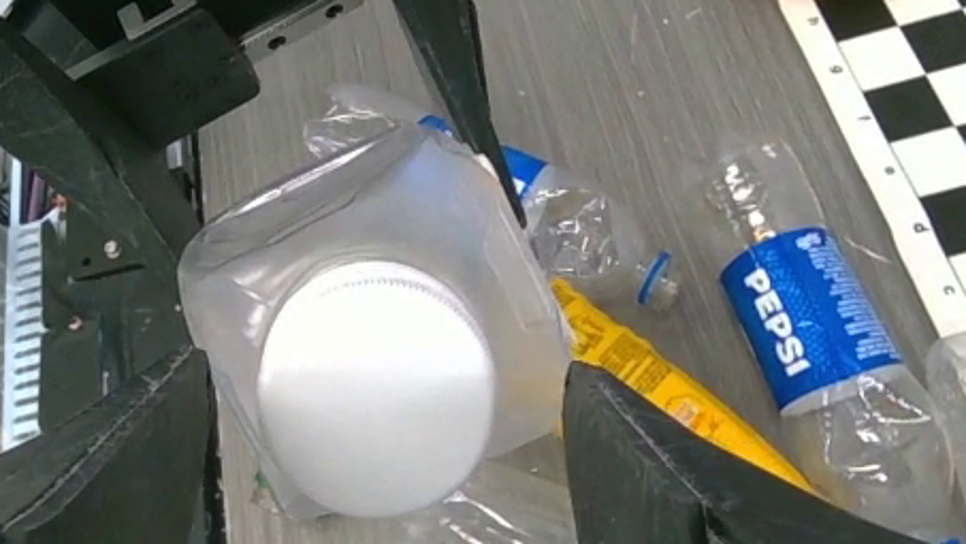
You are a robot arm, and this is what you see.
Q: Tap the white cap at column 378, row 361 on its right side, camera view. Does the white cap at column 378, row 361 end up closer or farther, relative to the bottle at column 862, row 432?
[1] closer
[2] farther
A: [2] farther
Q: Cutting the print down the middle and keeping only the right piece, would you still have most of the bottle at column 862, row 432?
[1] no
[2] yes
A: [2] yes
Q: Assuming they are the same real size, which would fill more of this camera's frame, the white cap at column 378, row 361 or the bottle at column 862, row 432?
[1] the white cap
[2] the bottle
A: [1] the white cap
